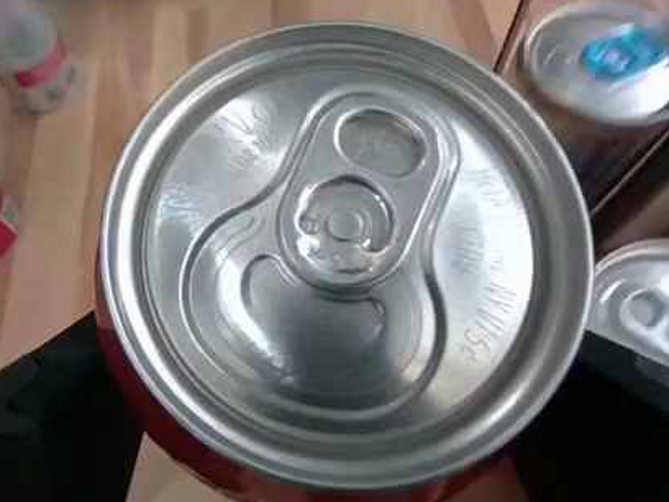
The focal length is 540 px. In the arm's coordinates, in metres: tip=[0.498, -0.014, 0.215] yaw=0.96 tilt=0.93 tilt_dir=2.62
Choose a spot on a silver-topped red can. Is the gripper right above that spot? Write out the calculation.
Silver-topped red can: at (343, 276)
Spot straight below the gripper: (327, 314)
Error right in the image ≈ 0.003 m
Error up in the image ≈ -0.016 m, ignoring height (the point only appears above the landing spot because of the viewpoint)
Image right, in the arm's axes = (cos(yaw), sin(yaw)) = (cos(0.96), sin(0.96)) = (0.574, 0.819)
Image up, in the arm's axes = (-sin(yaw), cos(yaw)) = (-0.819, 0.574)
Move = error right · image right + error up · image up = 0.003 · (0.574, 0.819) + (-0.016) · (-0.819, 0.574) = (0.015, -0.007) m
New position = tip + move = (0.498, -0.014) + (0.015, -0.007) = (0.513, -0.021) m
Distance to move = √(0.015² + (-0.007)²) = 0.017 m
Lined up (within 0.02 m)? 0.017 < 0.02, so yes
